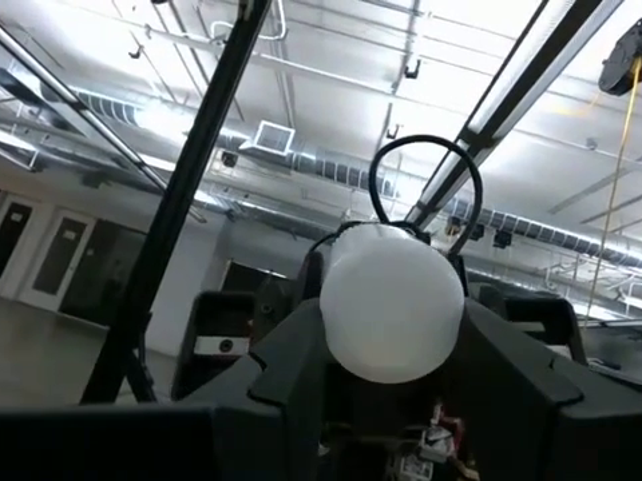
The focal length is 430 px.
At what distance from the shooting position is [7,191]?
474.5 centimetres

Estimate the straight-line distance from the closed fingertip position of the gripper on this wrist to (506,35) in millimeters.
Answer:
2527

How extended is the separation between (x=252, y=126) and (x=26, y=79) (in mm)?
1752

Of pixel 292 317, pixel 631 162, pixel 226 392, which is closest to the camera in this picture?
pixel 226 392

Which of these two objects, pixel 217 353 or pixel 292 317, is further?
pixel 217 353

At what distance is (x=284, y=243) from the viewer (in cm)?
506.2

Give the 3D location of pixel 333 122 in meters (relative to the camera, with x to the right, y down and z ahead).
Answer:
(0.101, -0.915, 3.354)

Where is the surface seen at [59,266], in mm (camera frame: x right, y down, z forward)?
(-2666, 267, 4529)

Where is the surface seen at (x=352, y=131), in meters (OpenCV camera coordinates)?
(0.248, -0.851, 3.382)

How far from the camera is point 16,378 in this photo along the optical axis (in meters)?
3.81

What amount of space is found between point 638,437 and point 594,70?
2745 millimetres

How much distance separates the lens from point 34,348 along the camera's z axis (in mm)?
3992

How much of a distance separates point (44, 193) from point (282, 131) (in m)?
3.00

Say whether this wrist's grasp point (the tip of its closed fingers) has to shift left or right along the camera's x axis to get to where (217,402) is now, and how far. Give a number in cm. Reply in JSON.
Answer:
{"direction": "left", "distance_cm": 3.0}

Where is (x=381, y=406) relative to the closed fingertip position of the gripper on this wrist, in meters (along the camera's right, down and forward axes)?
(0.011, 0.054, 0.079)

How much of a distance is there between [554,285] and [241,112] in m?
3.36

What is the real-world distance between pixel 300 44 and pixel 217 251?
9.419 feet

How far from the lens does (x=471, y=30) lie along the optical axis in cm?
222.8

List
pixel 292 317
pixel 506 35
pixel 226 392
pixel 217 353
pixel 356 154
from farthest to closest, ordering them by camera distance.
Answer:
pixel 356 154
pixel 506 35
pixel 217 353
pixel 292 317
pixel 226 392

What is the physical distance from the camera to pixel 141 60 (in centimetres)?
328.8

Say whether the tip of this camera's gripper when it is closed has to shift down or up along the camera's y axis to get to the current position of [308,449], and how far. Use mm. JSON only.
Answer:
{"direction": "down", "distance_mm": 19}

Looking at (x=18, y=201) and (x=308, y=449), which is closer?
(x=308, y=449)

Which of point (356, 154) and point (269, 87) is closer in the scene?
point (269, 87)

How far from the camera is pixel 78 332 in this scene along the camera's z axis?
417.1 centimetres

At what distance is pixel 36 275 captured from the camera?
447.2 cm

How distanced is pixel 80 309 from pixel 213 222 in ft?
5.31

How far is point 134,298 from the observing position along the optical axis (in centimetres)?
66.6
